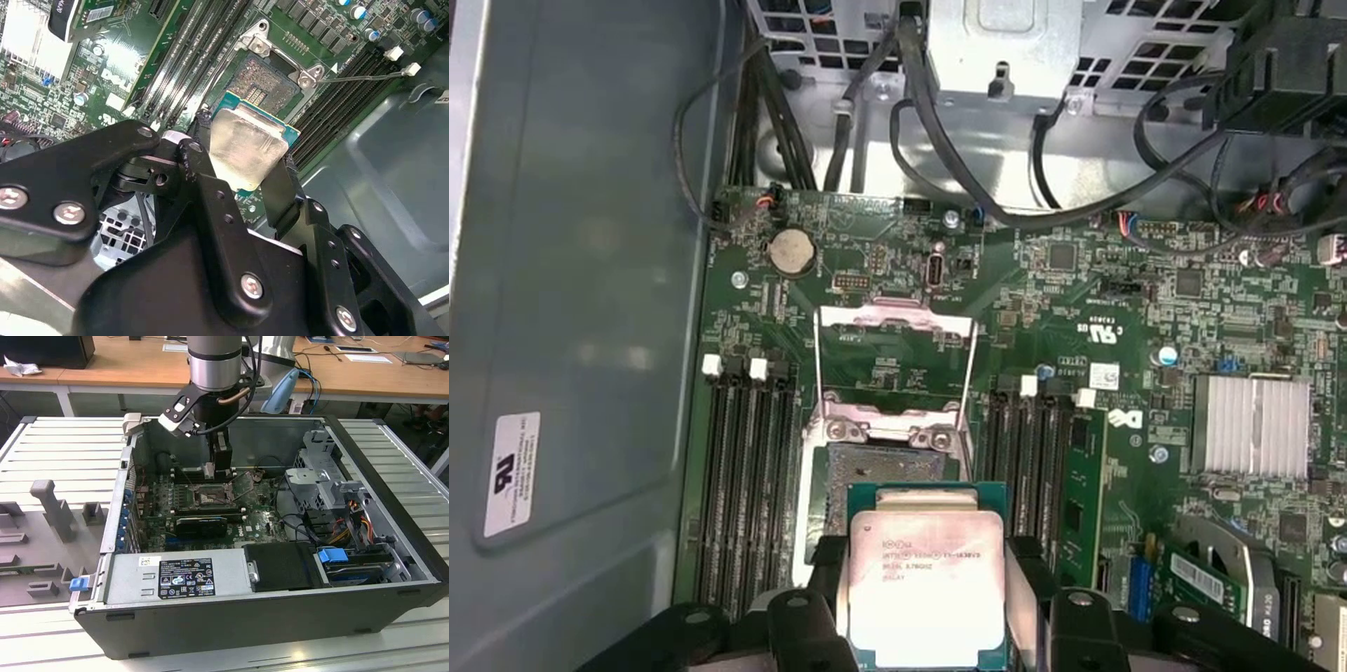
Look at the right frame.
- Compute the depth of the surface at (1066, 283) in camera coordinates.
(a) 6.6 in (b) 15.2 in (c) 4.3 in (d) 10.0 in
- d
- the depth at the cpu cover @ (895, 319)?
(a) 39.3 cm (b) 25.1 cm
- b
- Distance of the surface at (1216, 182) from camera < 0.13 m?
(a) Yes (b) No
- b
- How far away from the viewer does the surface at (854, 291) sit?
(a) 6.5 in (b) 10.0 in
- b
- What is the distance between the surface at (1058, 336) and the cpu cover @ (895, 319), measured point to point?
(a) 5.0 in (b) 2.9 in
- b
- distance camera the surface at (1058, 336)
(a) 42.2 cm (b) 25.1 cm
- b
